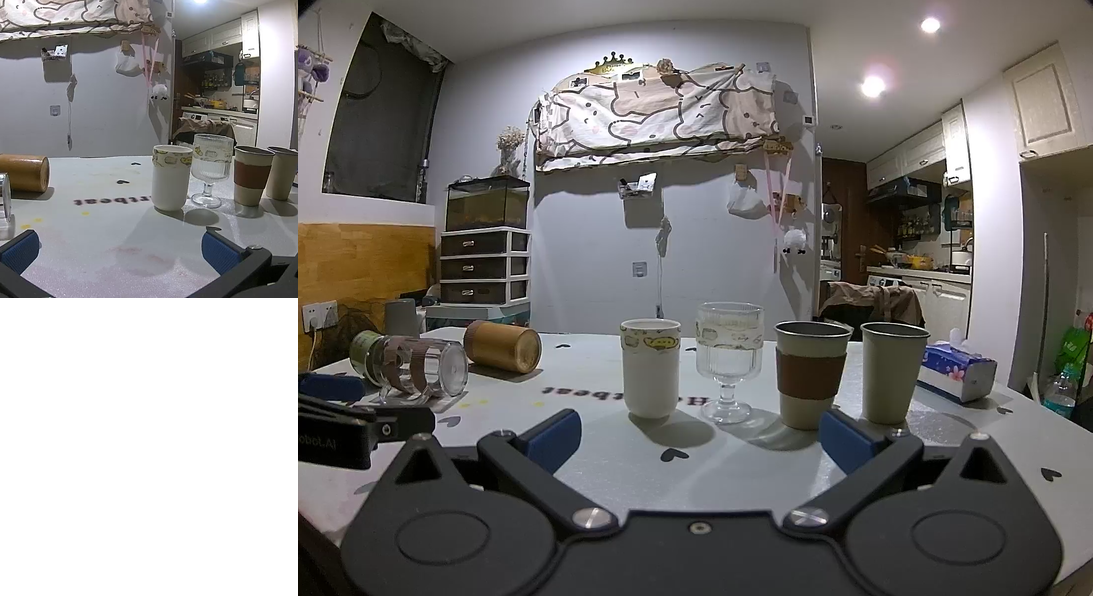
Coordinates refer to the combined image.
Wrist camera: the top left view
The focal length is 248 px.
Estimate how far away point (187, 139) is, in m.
1.447
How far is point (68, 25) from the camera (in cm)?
111.1
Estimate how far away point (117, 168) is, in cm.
65.1
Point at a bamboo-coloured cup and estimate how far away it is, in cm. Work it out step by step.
Location: (20, 172)
Edges: (15, 191), (17, 154)
Size in pixels = √((17 - 15)² + (191 - 154)²) = 37 px
True size ≈ 7.0 cm
Distance = focal length × true size / size in pixels = 248 × 7.0 / 37 = 46.9 cm
